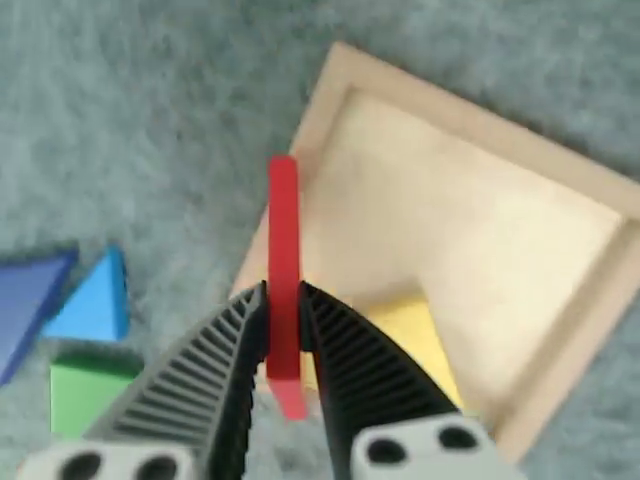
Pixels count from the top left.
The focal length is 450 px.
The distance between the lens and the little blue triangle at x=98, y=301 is seventeen centimetres.
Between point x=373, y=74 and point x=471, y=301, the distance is eight centimetres.
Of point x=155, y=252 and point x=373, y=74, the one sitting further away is point x=155, y=252.
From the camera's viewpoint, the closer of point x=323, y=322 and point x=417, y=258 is point x=323, y=322.
